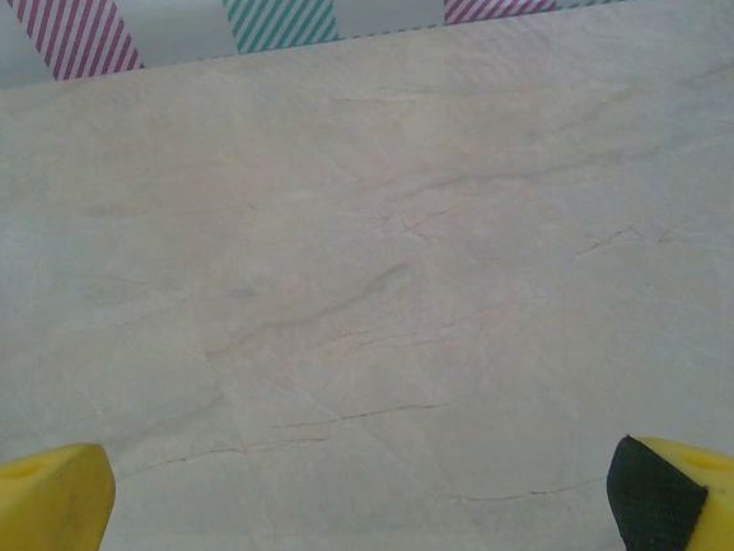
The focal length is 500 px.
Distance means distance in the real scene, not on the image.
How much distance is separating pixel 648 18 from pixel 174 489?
0.409 m

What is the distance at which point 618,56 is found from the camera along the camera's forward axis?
0.325 m

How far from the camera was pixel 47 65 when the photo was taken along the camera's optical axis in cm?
43.2

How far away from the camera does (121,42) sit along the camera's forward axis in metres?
0.418

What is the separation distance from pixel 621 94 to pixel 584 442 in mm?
221

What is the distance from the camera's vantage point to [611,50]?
0.331 m

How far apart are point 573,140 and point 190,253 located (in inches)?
8.36

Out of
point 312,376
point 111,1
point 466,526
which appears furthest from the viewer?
point 111,1

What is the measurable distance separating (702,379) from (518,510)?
0.267ft

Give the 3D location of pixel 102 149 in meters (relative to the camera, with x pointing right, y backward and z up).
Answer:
(-0.181, -0.335, 0.086)

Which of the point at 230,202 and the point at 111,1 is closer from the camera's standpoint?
the point at 230,202

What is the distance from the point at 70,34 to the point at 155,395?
370 mm

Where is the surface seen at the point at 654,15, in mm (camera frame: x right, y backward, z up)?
(201, -353, 181)

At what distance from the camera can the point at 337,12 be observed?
0.404 meters

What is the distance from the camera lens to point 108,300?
0.239 m

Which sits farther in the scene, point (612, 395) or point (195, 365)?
point (195, 365)

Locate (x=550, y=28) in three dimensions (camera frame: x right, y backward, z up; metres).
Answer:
(0.132, -0.362, 0.178)

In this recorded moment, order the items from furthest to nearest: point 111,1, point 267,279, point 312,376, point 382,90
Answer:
point 111,1 → point 382,90 → point 267,279 → point 312,376

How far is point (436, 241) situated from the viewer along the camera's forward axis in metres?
0.236

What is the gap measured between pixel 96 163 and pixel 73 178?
18 millimetres

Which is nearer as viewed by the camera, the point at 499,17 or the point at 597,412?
the point at 597,412

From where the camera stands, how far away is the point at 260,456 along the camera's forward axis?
0.581 feet

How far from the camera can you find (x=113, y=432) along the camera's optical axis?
191mm
